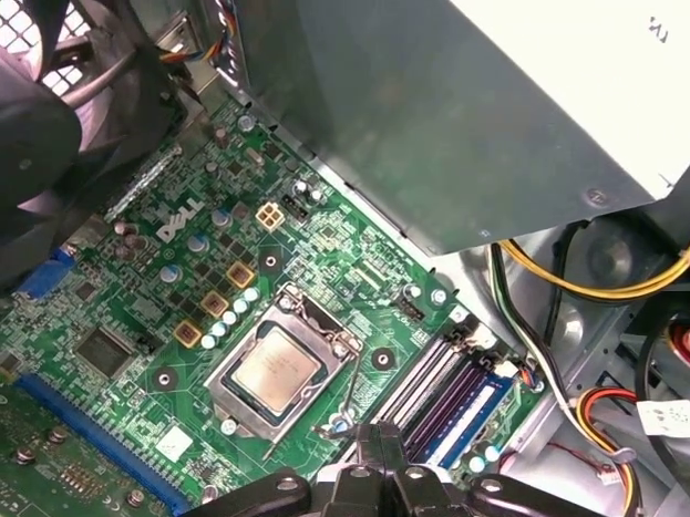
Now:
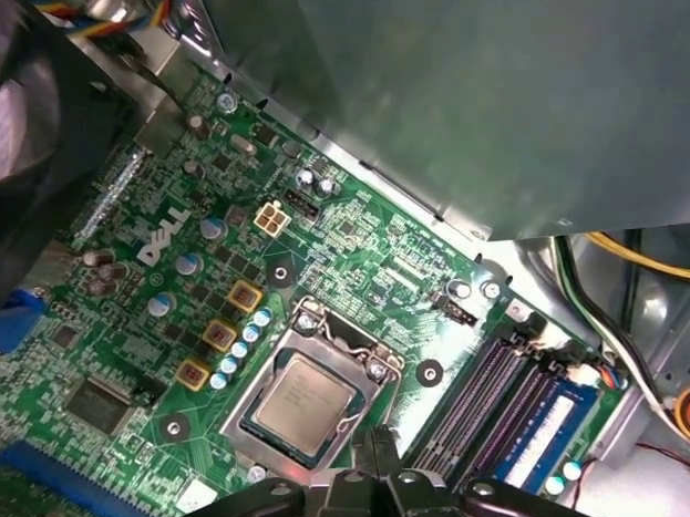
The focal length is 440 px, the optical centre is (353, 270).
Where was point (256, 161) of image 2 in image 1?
[263, 170]
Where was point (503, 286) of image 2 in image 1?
[449, 294]
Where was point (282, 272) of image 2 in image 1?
[272, 261]
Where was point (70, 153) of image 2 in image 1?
[133, 139]
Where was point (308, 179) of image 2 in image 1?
[302, 189]
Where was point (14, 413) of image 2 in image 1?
[32, 350]
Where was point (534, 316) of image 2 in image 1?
[469, 316]
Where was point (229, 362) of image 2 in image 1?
[220, 327]
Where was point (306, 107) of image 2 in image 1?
[307, 135]
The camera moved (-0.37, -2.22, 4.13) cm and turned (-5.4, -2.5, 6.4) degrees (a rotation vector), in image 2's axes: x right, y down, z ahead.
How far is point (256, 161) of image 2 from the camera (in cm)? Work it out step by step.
Match in image 1: (263, 170)
Lens distortion: small
Corrected for the turn = (263, 170) rotated by (5.4, 2.5, -6.4) degrees = (268, 136)
Parallax in y = 136 - 161 = -25 px
Pixels from centre = 136 - 270 = -134 px
Depth = (focal length × move down - pixels from centre × move ahead) / parallax = (440 × (-2.22) - (-134) × 4.13) / (-25) = (-976.8 - (-553.42)) / (-25) = -423.38 / (-25) = 16.9 cm
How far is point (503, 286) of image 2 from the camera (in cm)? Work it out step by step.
Match in image 1: (449, 294)
Lens distortion: small
Corrected for the turn = (449, 294) rotated by (5.4, 2.5, -6.4) degrees = (469, 241)
Parallax in y = 241 - 286 = -45 px
Pixels from centre = 241 - 270 = -29 px
Depth = (focal length × move down - pixels from centre × move ahead) / parallax = (440 × (-2.22) - (-29) × 4.13) / (-45) = (-976.8 - (-119.77)) / (-45) = -857.03 / (-45) = 19.0 cm
